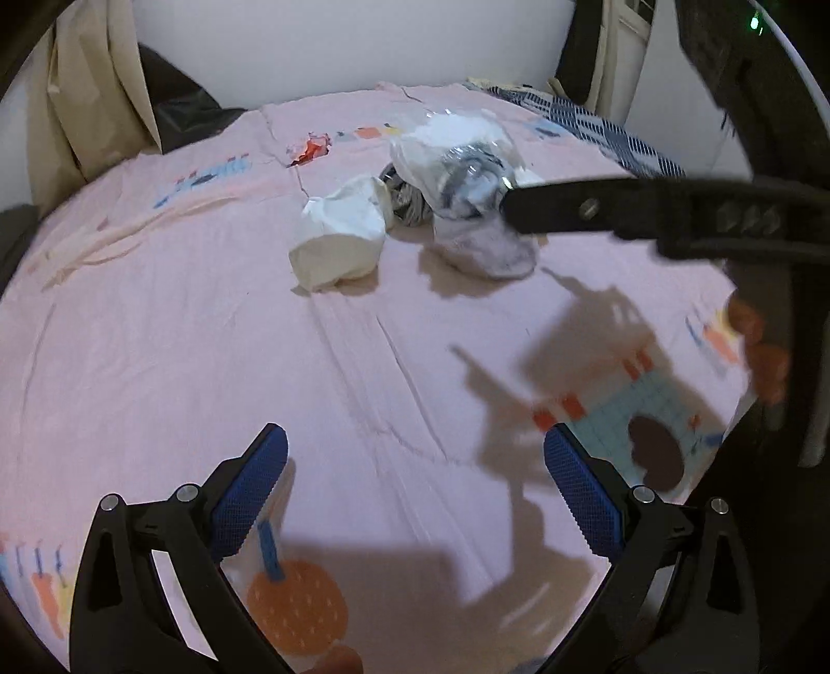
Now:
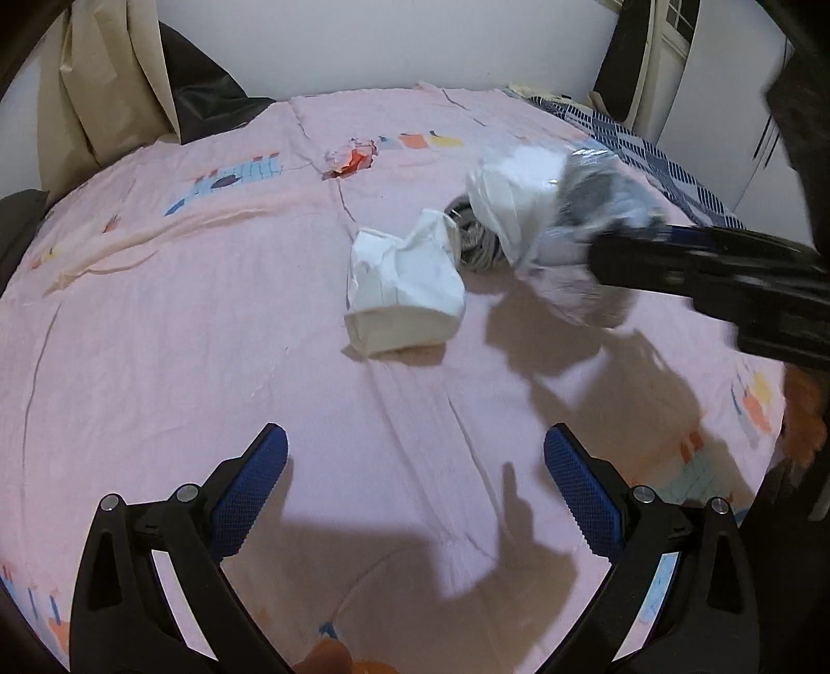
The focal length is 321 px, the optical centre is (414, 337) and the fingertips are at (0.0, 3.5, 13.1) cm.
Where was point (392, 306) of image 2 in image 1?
[320, 237]
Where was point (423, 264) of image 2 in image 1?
[349, 208]
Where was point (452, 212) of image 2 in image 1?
[385, 176]
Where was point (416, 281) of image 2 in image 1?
[341, 218]
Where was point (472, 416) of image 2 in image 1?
[398, 330]
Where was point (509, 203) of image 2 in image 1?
[422, 160]
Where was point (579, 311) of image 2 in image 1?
[484, 238]
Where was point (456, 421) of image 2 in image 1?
[384, 335]
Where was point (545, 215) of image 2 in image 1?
[452, 166]
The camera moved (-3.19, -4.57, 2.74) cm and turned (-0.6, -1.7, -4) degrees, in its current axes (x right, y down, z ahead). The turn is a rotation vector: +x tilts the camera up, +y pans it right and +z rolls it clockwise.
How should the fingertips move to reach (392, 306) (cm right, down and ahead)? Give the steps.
Match in image 1: (320, 237)
Lens distortion: too large to triangulate
Estimated depth ~ 13.6 cm
Right of the camera = (x - centre x) * depth / focal length = (392 - 414) * 13.6 / 321 = -0.9 cm
Down from the camera = (y - centre y) * depth / focal length = (306 - 337) * 13.6 / 321 = -1.3 cm
From the fingertips = (right, down, depth) - fingertips = (-0.9, -1.3, 13.6) - (0.0, 3.5, 13.1) = (-0.9, -4.8, 0.5) cm
Between the fingers? no
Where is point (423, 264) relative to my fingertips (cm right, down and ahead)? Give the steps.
Match in image 1: (349, 208)
Lens distortion: too large to triangulate
Estimated depth ~ 14.6 cm
Right of the camera = (x - centre x) * depth / focal length = (423 - 414) * 14.6 / 321 = 0.4 cm
Down from the camera = (y - centre y) * depth / focal length = (264 - 337) * 14.6 / 321 = -3.3 cm
From the fingertips = (right, down, depth) - fingertips = (0.4, -3.3, 14.6) - (0.0, 3.5, 13.1) = (0.4, -6.8, 1.5) cm
Between the fingers? no
